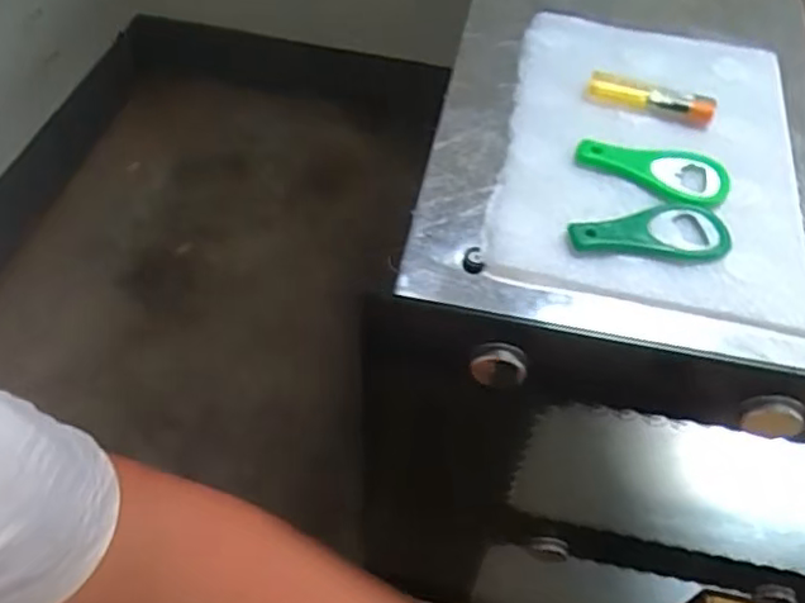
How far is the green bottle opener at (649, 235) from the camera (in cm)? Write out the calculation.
Edge pixels: (567, 226), (731, 238)
Actual span ≈ 9.5 cm
Apparent span = √((731 − 567)² + (238 − 226)²) = 164 px
Focal length ≈ 720 px
Depth = focal length × actual span ÷ apparent span = 720 × 9.5 ÷ 164 = 41.7 cm
